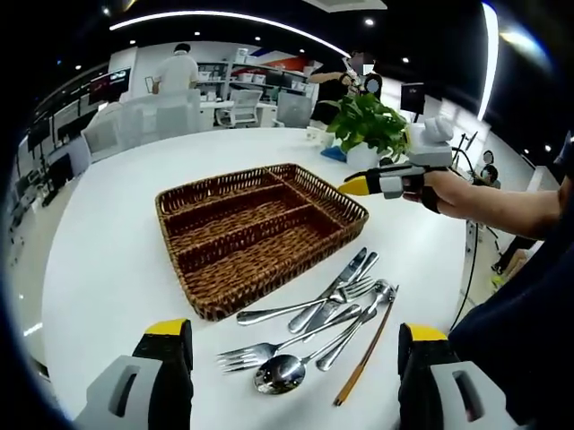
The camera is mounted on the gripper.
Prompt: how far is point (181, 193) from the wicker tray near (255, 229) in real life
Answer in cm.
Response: 17.8 centimeters.

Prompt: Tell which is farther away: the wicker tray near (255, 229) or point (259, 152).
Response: Point (259, 152).

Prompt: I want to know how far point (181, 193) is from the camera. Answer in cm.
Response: 31.3 centimeters.

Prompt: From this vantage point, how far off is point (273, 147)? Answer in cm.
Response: 73.2 centimeters.

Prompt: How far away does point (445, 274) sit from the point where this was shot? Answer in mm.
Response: 350 millimeters.

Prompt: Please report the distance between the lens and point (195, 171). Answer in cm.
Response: 46.1 centimeters.

